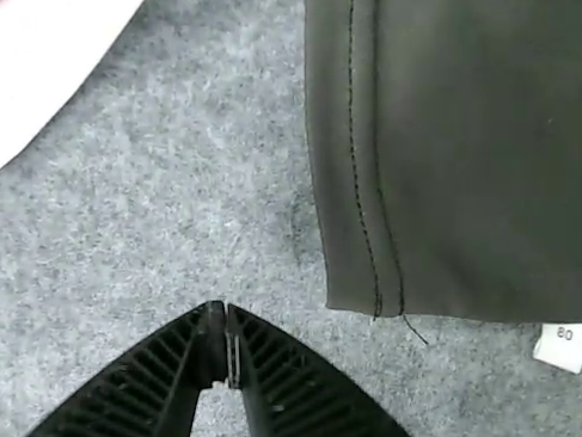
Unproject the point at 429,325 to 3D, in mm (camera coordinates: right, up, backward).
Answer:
(42, -32, -168)

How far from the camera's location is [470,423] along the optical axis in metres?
0.18

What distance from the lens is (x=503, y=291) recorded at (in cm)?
16.3

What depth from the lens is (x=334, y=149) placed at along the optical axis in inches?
5.95

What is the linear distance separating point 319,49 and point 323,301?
7.2 centimetres

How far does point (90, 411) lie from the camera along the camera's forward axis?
8.8cm

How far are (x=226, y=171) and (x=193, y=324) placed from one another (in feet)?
0.16

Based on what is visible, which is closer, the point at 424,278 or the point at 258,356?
the point at 258,356

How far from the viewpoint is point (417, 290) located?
0.16 meters

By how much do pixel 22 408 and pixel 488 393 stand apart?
146 mm

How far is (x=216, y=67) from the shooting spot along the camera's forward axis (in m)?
0.15

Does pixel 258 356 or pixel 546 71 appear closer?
pixel 258 356

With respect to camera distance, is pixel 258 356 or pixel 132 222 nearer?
pixel 258 356

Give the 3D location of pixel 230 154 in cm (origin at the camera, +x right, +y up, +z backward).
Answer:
(-1.7, 1.8, -15.2)

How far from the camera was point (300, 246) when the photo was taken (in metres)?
0.16

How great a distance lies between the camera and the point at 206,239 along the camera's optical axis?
0.16m

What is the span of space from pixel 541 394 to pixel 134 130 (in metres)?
0.15

